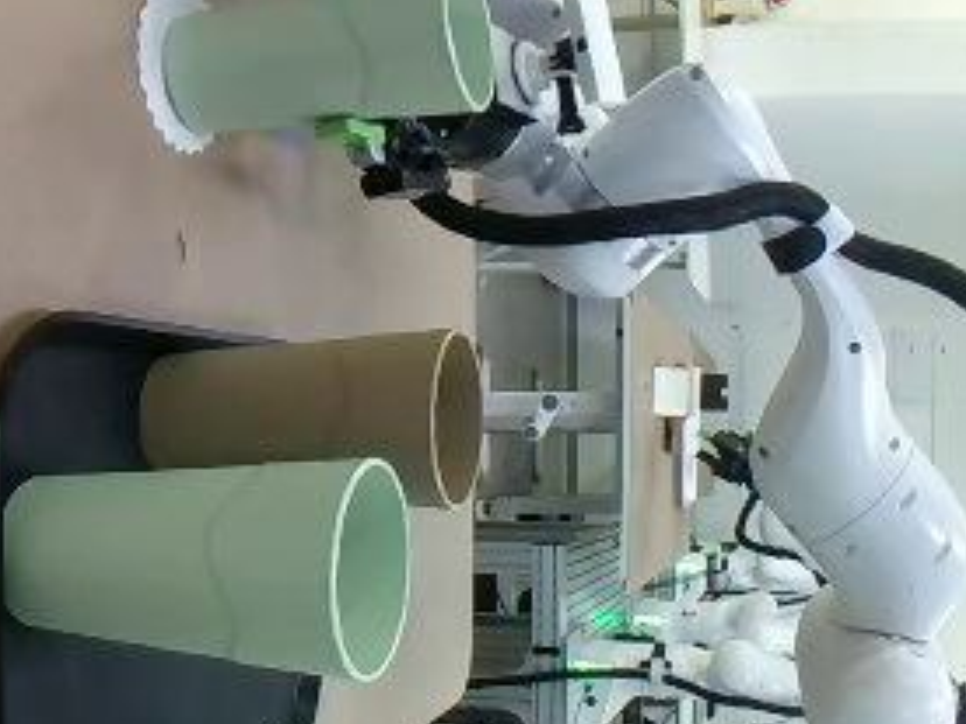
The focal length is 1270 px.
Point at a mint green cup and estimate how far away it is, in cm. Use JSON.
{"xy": [274, 568], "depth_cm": 43.5}
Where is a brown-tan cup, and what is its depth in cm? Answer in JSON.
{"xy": [393, 396], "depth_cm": 55.8}
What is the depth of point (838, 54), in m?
3.875
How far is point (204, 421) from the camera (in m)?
0.591
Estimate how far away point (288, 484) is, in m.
0.450
